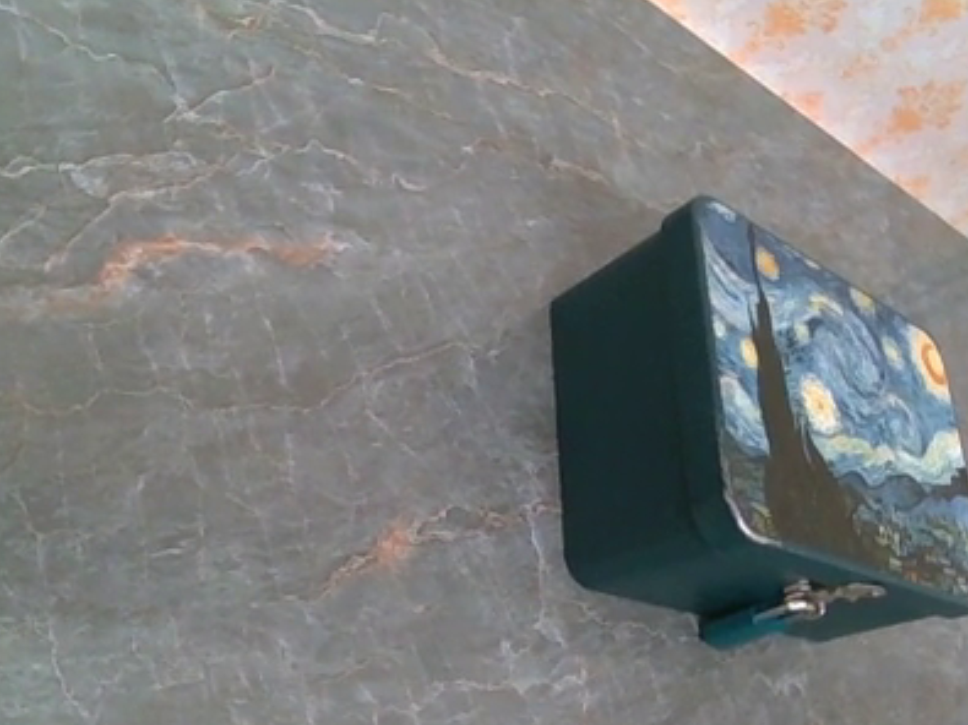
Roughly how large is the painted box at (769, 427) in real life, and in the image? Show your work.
Physical span ≈ 14.3 cm
Opposite edges: (758, 225), (780, 614)
Apparent span = √((780 − 758)² + (614 − 225)²) = 390 px
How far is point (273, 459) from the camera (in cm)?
28.2
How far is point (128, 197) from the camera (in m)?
0.278
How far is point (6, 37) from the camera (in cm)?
26.8
